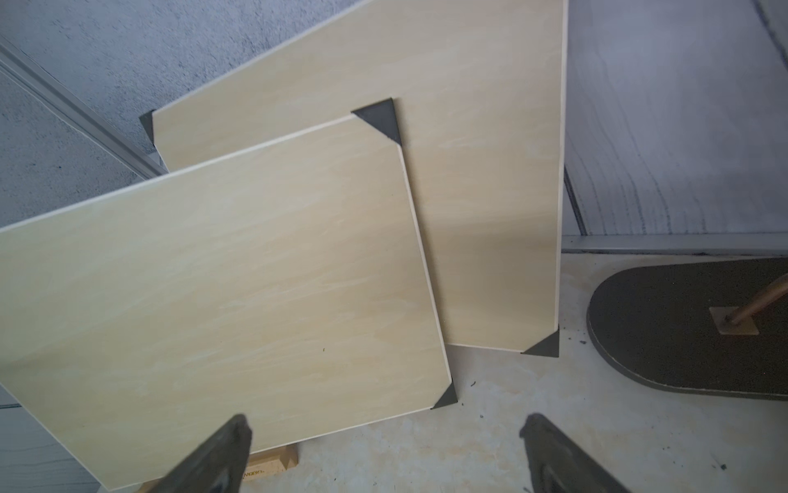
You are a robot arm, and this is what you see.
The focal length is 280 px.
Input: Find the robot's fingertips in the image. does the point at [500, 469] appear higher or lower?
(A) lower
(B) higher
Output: (A) lower
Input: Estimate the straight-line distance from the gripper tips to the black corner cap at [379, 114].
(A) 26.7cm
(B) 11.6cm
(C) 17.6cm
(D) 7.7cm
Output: (C) 17.6cm
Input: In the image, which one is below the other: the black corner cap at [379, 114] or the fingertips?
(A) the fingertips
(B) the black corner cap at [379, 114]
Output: (A) the fingertips
